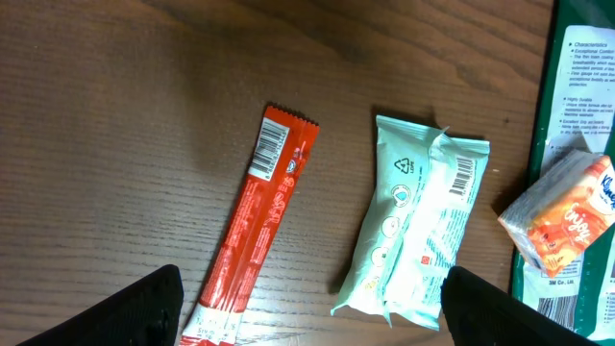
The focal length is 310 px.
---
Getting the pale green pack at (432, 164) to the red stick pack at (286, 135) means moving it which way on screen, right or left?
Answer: left
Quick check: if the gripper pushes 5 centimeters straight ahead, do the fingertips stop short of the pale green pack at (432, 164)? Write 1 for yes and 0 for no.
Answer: 1
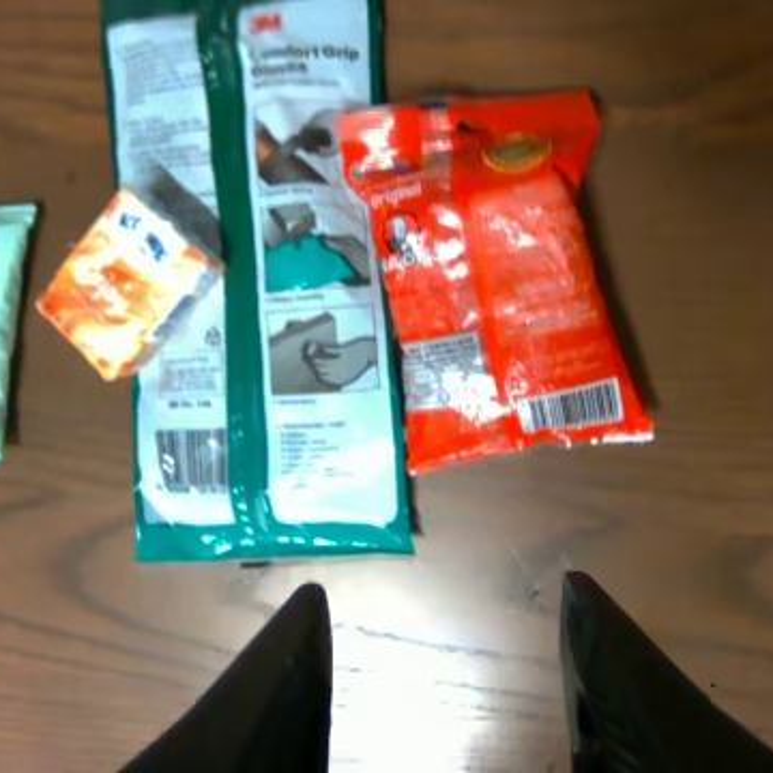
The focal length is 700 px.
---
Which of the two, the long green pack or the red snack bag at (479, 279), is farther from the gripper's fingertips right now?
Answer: the long green pack
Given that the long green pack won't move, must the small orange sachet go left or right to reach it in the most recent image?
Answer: right
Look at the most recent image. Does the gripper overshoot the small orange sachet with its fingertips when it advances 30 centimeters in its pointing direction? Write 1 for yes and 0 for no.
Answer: 1
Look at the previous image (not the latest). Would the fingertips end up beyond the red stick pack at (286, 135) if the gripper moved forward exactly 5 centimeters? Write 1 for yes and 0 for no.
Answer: 0
